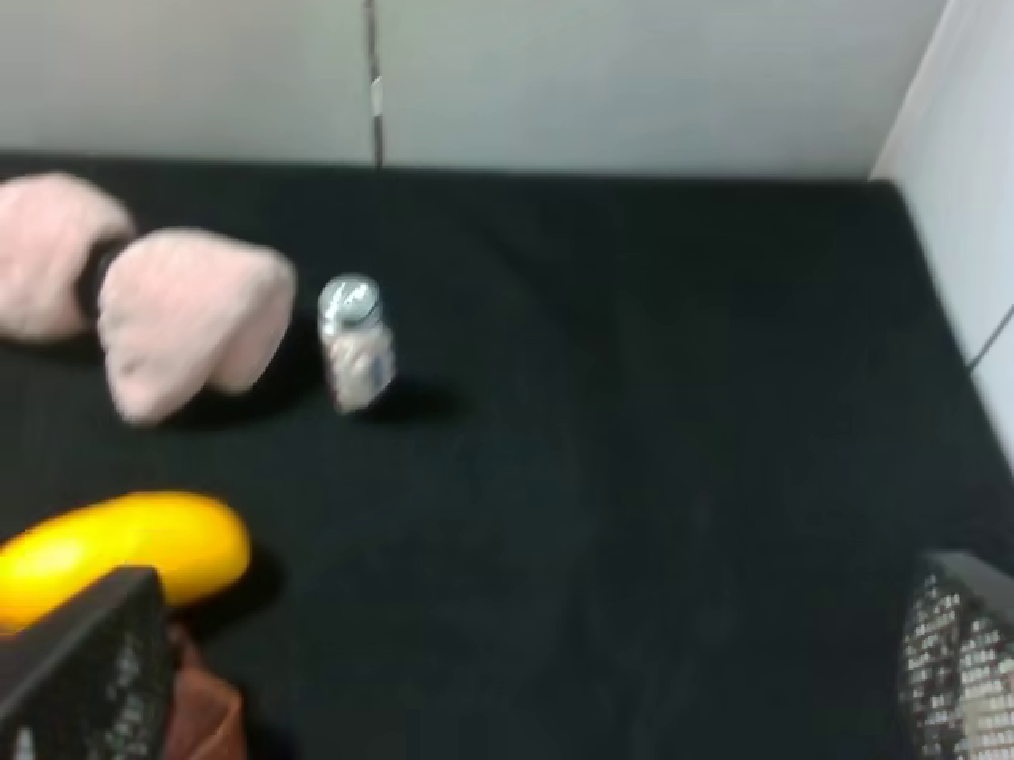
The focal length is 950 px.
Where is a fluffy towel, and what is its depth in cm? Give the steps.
Position in the image: (195, 304)
Edges: (197, 230), (197, 391)
Size in the image = 391 - 230 = 161 px
Actual size ~ 9.5 cm
Distance = focal length * actual size / size in the image = 950 * 9.5 / 161 = 56.1 cm
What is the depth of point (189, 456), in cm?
55.0
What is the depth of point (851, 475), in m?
0.576
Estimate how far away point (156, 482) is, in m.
0.538
